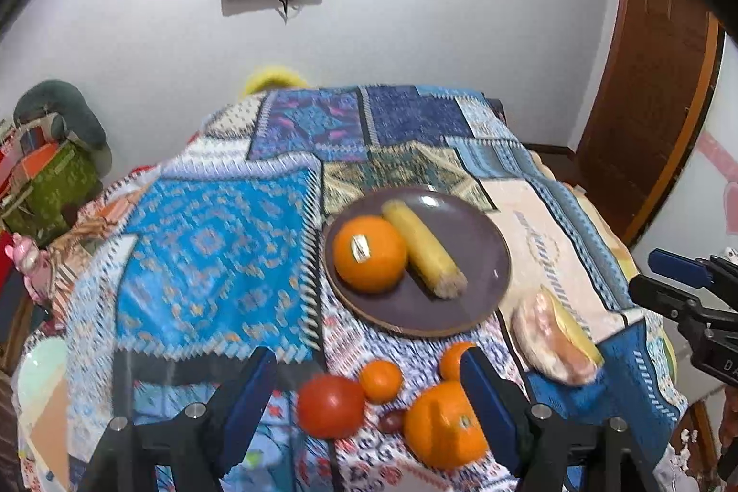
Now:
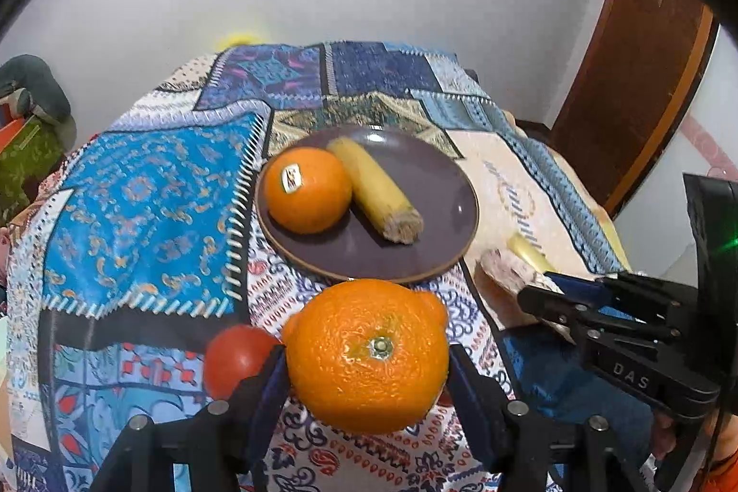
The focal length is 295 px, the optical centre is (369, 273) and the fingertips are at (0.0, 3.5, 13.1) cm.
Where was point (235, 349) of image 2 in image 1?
[327, 393]
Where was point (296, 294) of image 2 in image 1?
[364, 342]
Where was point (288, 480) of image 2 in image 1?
[362, 490]
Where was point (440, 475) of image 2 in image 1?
[477, 483]
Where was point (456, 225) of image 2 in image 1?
[493, 281]
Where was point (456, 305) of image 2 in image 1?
[492, 350]
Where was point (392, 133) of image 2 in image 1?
[438, 196]
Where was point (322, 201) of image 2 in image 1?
[386, 269]
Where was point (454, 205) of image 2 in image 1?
[492, 266]
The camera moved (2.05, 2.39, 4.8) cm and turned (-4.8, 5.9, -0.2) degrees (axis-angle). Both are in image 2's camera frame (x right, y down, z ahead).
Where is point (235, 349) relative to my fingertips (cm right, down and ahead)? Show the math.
Same point in image 1: (327, 393)
Lens distortion: too large to triangulate
Depth by eye ≈ 13.3 cm
Right of the camera ≈ -6.7 cm
Down from the camera ≈ 3.8 cm
From the fingertips = (right, down, depth) − fingertips = (-6.7, 3.8, 13.3) − (0.0, 3.5, 13.1) = (-6.7, 0.3, 0.2) cm
Between the fingers? no
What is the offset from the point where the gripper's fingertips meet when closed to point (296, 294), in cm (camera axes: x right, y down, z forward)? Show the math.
Same point in image 1: (364, 342)
Lens distortion: small
Without the rotation = (364, 342) rotated by (4.8, -5.9, 0.2) degrees = (334, 317)
Shift in x = 334 − 296 = 38 px
Pixels from centre = 334 − 369 = -35 px
Depth = (focal length × move right − pixels from centre × move ahead) ÷ shift = (295 × 2.05 − (-35) × 4.8) ÷ 38 = (604.75 − (-168)) ÷ 38 = 772.75 ÷ 38 = 20.3 cm
Right of the camera ≈ -5.2 cm
Down from the camera ≈ 1.4 cm
From the fingertips = (right, down, depth) − fingertips = (-5.2, 1.4, 20.3) − (0.0, 3.5, 13.1) = (-5.2, -2.1, 7.2) cm
Between the fingers? no
